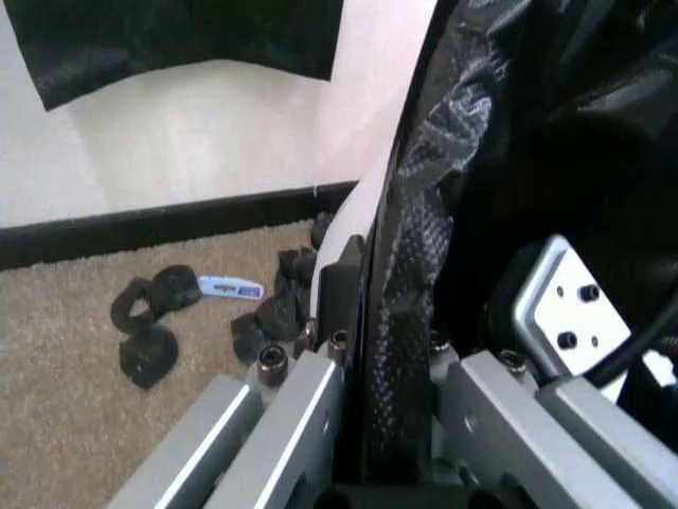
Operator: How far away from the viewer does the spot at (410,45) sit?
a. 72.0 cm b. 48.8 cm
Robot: b. 48.8 cm
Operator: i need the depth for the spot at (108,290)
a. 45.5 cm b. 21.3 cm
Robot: a. 45.5 cm
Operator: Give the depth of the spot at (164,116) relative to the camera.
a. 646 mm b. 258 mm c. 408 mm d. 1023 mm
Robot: c. 408 mm
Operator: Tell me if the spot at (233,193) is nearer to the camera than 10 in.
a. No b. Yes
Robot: a. No
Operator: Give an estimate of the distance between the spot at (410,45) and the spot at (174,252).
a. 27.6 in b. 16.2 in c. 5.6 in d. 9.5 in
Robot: b. 16.2 in
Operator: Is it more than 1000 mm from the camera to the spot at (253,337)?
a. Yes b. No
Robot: b. No
